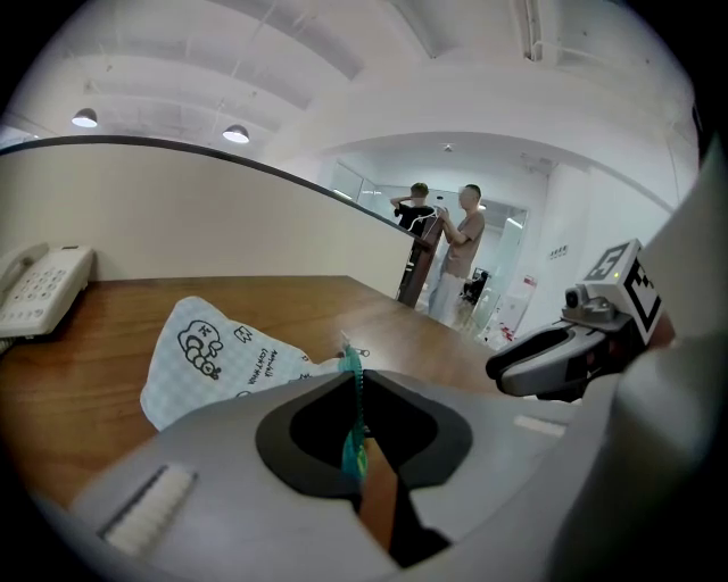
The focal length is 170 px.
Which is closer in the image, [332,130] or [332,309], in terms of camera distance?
[332,309]

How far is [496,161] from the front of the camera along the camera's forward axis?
87.95 inches

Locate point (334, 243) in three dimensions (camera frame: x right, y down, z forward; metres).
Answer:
(-0.089, -0.152, 0.568)

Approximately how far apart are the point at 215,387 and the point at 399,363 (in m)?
0.23

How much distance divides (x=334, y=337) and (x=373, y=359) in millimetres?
71

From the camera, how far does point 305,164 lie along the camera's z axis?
9.825ft

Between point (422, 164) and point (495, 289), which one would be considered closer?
point (495, 289)

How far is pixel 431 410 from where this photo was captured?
54 mm

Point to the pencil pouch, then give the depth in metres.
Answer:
(211,352), 0.117 metres

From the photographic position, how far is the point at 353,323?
32.1cm

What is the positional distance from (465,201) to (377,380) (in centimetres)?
177.7

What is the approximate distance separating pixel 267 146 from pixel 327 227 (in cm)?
506.7

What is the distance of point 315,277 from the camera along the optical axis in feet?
1.71

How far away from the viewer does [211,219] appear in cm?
27.2

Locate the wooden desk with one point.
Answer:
(81, 374)

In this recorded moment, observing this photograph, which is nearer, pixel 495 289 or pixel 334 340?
pixel 334 340

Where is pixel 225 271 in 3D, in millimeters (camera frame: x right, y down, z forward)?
(-311, -40, 334)

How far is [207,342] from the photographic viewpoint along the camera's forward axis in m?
0.12

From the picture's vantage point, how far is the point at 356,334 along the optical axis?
285mm
